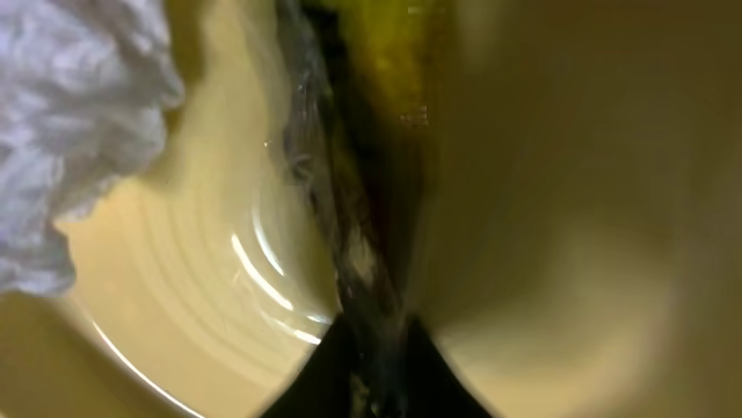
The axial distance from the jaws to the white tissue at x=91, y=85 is 0.8 cm.
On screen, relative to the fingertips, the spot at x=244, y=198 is higher.
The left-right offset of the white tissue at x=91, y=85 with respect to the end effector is 5.7 cm left.
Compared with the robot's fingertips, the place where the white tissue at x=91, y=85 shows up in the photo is higher.
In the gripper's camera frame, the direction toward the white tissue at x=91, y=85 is up.
